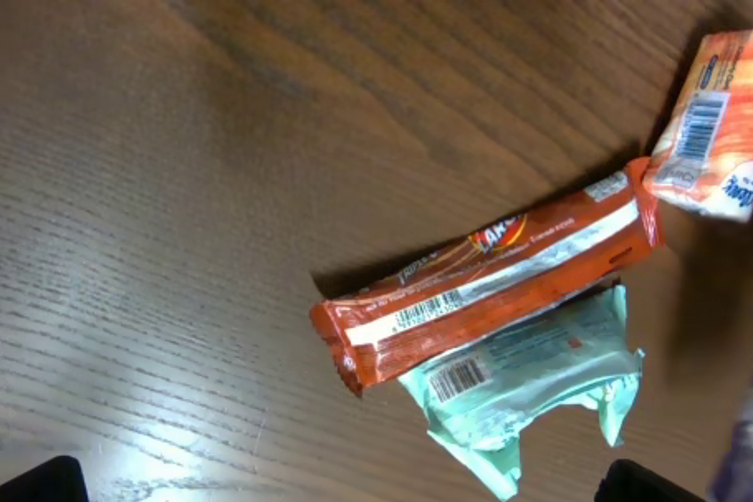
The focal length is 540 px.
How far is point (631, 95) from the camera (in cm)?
25.2
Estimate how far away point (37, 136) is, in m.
0.205
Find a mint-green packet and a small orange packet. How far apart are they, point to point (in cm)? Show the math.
Mint-green packet: at (523, 373), depth ≈ 24.3 cm
Small orange packet: at (727, 123), depth ≈ 23.0 cm
Difference across the image ≈ 13.8 cm
Depth difference = 24.3 - 23.0 = 1.3 cm
Distance = √(difference across the image² + depth difference²) = √(13.8² + 1.3²) = 13.9 cm
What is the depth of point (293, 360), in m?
0.258
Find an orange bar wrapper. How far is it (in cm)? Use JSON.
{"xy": [492, 284], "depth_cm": 24.1}
